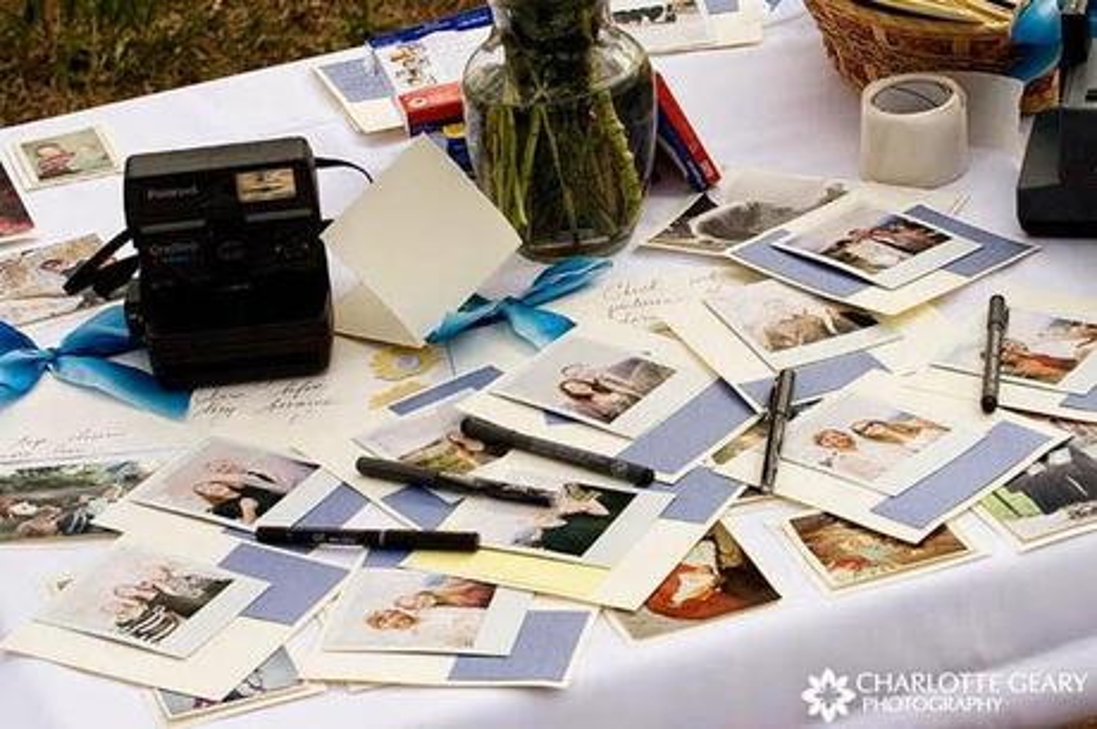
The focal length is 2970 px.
To grasp the blue ribbon at (525, 306), the gripper must open about 0.03m.
The real-world width of the black pen at (373, 539) is close to 0.01m.
The physical width of the folded white card at (413, 248) comes out to 0.09m.
Relative to the camera, the black pen at (373, 539) sits at a depth of 1.61m.
